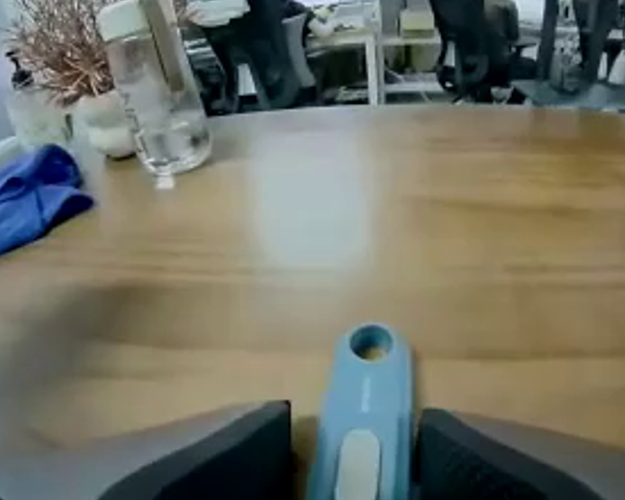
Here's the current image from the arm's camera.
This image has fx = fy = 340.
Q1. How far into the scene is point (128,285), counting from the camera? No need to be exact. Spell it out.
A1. twenty centimetres

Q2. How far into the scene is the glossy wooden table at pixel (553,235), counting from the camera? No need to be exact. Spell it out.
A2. seventeen centimetres

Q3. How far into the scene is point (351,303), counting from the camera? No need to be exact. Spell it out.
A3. sixteen centimetres

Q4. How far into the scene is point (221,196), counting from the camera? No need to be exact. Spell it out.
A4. twenty-seven centimetres

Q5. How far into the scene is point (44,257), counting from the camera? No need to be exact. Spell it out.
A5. twenty-four centimetres

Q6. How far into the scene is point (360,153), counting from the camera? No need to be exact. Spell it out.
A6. twenty-nine centimetres

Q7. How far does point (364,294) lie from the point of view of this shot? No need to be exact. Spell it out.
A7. sixteen centimetres

